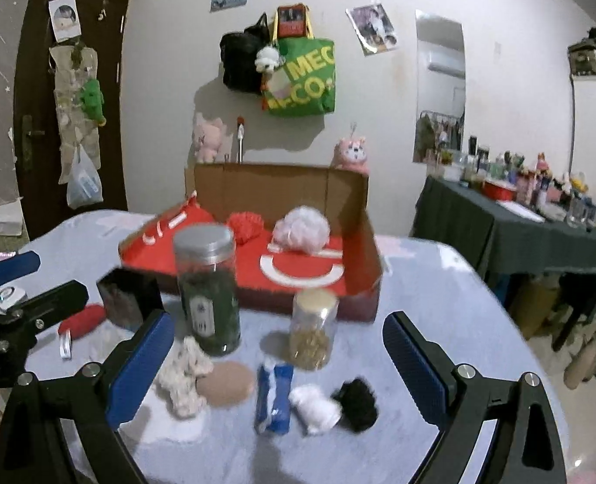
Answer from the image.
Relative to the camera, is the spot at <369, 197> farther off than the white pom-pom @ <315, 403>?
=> Yes
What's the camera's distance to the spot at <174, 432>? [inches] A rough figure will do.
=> About 6 in
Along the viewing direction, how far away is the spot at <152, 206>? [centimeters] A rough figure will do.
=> About 155 cm
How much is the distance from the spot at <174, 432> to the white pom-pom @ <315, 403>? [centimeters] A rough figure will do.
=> About 12 cm
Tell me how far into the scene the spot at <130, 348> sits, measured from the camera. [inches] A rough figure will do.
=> About 3 in
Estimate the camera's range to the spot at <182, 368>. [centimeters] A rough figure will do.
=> About 20 cm
